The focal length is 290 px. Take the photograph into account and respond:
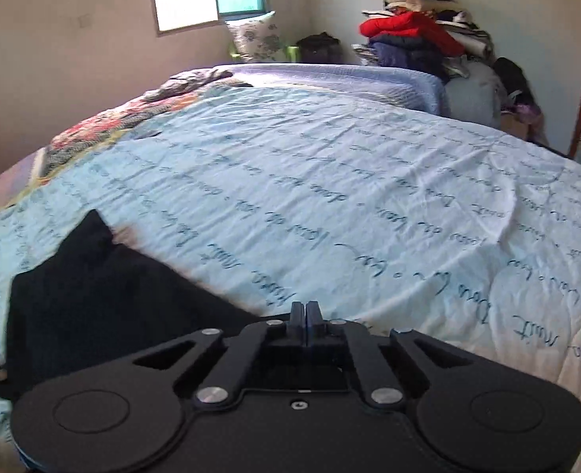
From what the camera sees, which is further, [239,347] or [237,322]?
[237,322]

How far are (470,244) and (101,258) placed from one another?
34.9 cm

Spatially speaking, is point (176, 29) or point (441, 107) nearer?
point (441, 107)

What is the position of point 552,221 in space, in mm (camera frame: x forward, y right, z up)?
(239, 299, 19)

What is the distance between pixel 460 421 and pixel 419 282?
0.576 feet

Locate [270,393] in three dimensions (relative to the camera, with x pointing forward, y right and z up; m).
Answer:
(0.059, -0.005, -0.035)

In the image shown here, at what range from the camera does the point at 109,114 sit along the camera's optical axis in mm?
1114

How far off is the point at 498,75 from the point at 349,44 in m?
1.478

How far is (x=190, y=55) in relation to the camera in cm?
196.4

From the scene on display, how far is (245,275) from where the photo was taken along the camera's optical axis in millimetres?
233

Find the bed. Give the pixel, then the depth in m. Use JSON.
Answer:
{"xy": [338, 191], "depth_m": 0.316}

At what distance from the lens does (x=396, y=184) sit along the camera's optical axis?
319 mm

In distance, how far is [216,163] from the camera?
0.410 metres

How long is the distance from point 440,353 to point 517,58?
97.50 inches

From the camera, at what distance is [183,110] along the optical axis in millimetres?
745

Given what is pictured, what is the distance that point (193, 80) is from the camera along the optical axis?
3.737ft

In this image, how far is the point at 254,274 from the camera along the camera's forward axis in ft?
0.766

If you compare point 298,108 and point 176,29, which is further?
point 176,29
